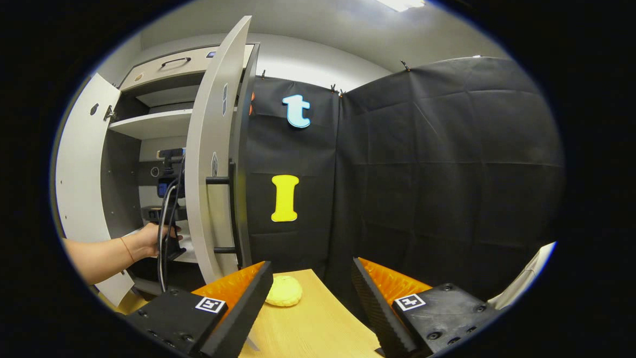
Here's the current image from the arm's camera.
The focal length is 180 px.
Operator: Find the distance between point [326, 143] and the camera. Use centimeters.
Robot: ~121 centimeters.
Operator: Determine whether point [381, 245] is positioned farther from the camera than the yellow round coaster near [284, 290]. (Y/N)
Robot: Y.
Operator: Does point [334, 100] fall at a range of less than 200 centimeters from the camera? (Y/N)
Robot: Y.
Operator: Depth-wise, point [413, 71] or point [278, 262]: which comes first?
Robot: Point [413, 71].
Operator: Distance between the yellow round coaster near [284, 290] and point [278, 262] please
Use centimeters.
Robot: ~52 centimeters.
Operator: Which of these two is further from the camera: point [320, 315], point [377, 176]?
Robot: Point [377, 176].
